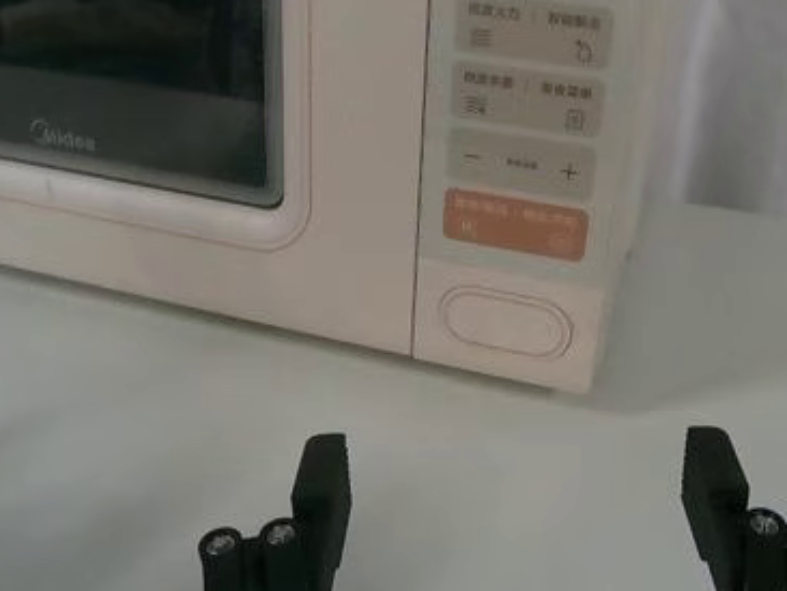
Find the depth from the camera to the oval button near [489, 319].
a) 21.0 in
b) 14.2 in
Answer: b
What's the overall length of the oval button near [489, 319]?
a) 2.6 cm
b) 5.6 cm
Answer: b
